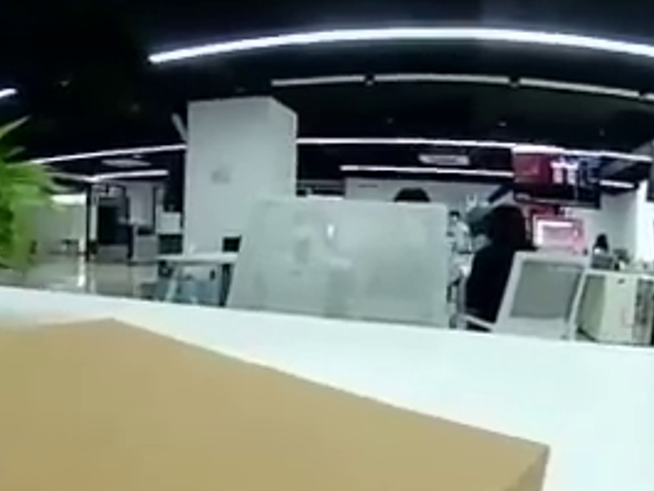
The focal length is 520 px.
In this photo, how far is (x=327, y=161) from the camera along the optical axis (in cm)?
588.4

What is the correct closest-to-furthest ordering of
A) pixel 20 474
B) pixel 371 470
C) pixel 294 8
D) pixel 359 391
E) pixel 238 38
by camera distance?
pixel 20 474 → pixel 371 470 → pixel 359 391 → pixel 294 8 → pixel 238 38

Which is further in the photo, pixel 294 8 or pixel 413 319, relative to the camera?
pixel 294 8

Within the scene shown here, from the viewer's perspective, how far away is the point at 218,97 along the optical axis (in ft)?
17.332

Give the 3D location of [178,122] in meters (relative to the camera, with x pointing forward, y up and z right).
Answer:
(5.210, 1.322, -1.506)

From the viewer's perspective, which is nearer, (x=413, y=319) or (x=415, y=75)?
(x=413, y=319)

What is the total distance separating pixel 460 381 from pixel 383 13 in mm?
3525

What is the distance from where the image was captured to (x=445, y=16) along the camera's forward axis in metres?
3.543

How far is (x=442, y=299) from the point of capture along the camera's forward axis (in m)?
1.045

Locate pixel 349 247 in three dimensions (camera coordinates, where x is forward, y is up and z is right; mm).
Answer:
(1119, -5, 48)

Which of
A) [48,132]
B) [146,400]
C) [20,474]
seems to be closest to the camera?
[20,474]

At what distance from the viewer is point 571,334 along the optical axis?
2.371m

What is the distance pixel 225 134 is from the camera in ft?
17.015

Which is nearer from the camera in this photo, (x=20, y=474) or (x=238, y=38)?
(x=20, y=474)

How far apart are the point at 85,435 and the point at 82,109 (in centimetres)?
556.5

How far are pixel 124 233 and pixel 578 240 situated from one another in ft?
13.556

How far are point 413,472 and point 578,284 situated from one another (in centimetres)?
249.6

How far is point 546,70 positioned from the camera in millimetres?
4525

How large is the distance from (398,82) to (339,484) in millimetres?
5338

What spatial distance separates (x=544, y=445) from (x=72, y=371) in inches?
7.35

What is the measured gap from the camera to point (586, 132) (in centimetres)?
578.3

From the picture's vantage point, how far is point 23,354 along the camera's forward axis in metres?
0.211

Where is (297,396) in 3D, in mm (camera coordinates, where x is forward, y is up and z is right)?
(189, -56, -10)
